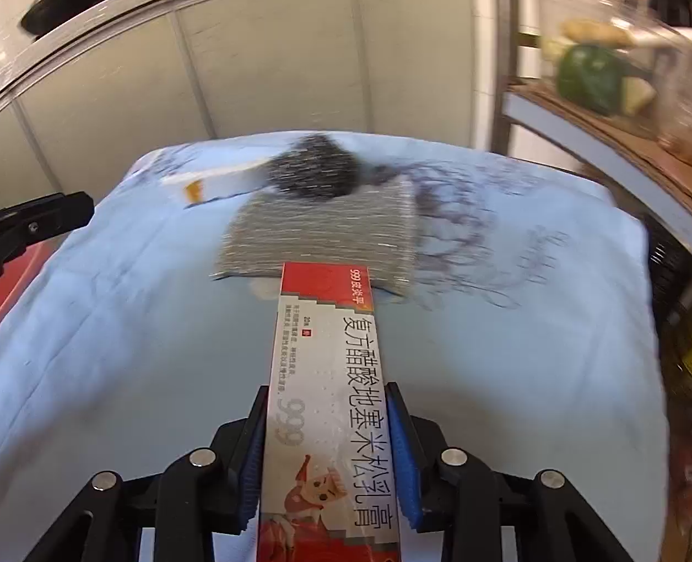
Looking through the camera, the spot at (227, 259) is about 22.0 centimetres away.
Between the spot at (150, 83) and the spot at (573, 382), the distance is 81.5 centimetres.
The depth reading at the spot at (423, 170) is 25.0 centimetres.
